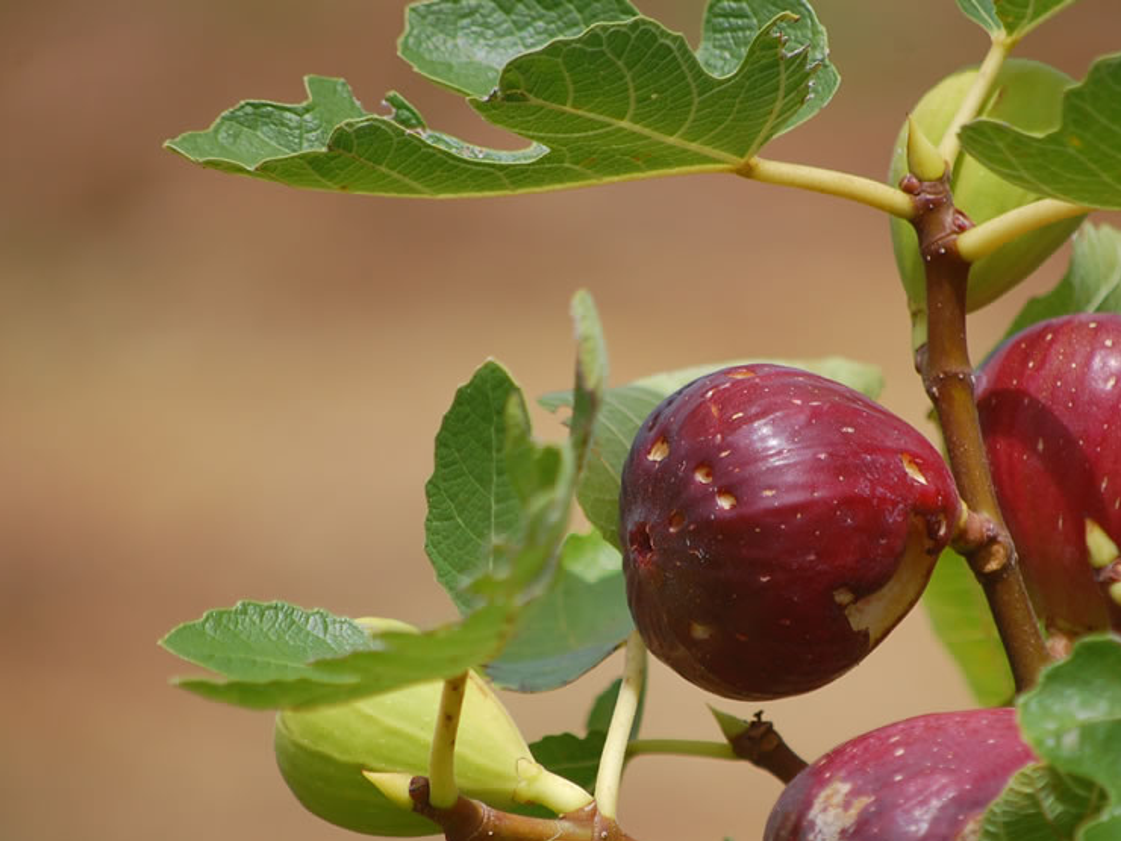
The Euclidean distance from the small green fig seen at x=405, y=747 to the ripe red fig seen at x=776, y=529 measures 7 cm.
From the lens, the small green fig seen at x=405, y=747 is about 36 cm away.
The z-distance from the camera to the point at x=732, y=647 is 34 cm.
The camera is separated from the ripe red fig seen at x=776, y=529 by 33 cm.
Seen from the camera, the fig stem seen at x=965, y=425 lies at a depth of 36 cm.
Measured in 3D, the distance from the point at x=723, y=114 to the fig stem seen at x=965, y=425 is 6 cm.
The picture puts the point at x=720, y=506 at a depth of 33 cm.
The vector from the point at x=1061, y=372 to the point at x=732, y=647 has a length of 7 cm.
